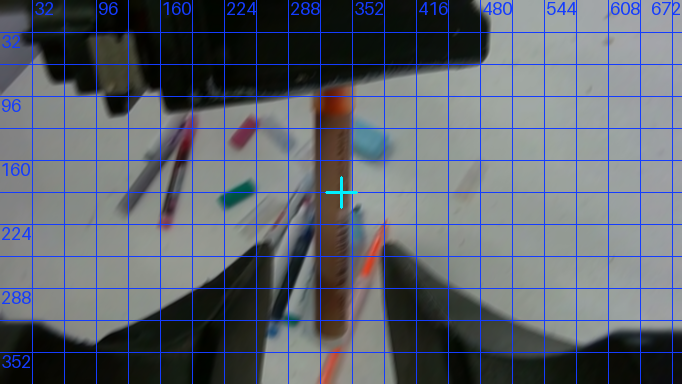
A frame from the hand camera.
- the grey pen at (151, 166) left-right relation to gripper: Left.
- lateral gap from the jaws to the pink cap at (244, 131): 7.7 centimetres to the left.
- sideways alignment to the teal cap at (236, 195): 7.8 centimetres to the left.
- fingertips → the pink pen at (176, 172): 29.5 centimetres.
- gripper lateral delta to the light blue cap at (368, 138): 3.3 centimetres to the right.
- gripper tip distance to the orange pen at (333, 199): 2.2 centimetres.
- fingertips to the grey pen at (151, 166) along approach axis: 19.7 centimetres.
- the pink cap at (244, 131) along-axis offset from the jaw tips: 21.2 centimetres.
